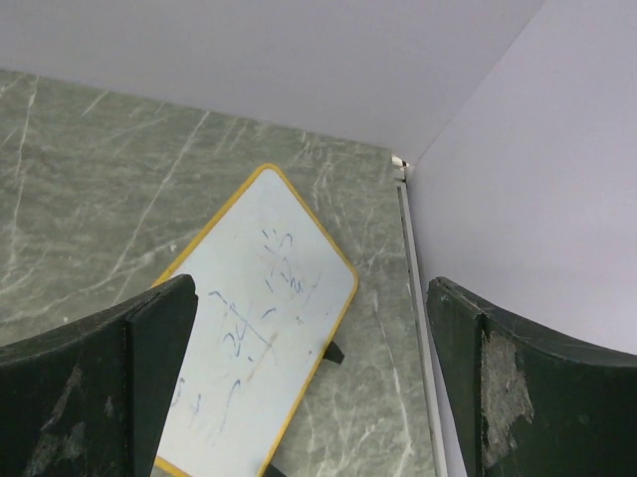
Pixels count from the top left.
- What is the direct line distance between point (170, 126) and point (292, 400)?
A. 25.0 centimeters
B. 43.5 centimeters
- B
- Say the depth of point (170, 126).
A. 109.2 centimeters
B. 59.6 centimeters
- B
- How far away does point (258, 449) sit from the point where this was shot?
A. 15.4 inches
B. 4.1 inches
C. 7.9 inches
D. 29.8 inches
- A
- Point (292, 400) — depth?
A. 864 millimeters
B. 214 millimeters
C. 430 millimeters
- C
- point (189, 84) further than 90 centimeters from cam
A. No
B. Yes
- A
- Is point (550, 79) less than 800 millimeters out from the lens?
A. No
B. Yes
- B
